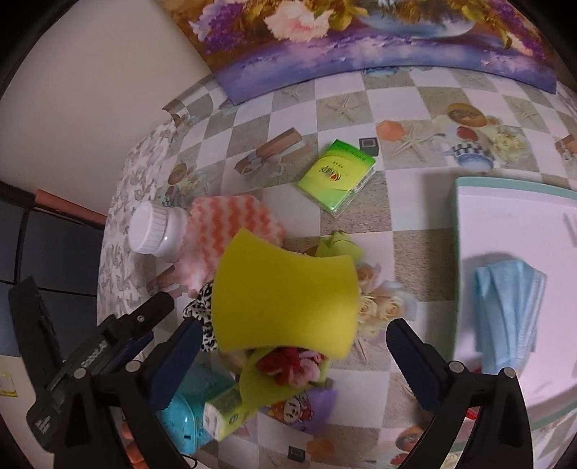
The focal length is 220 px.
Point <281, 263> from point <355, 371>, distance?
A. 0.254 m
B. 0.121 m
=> B
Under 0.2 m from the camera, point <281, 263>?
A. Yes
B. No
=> A
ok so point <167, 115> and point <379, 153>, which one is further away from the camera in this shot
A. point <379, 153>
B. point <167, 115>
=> B
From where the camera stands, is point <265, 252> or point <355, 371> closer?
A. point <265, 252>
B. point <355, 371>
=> A
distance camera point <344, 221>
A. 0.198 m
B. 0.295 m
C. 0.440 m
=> A
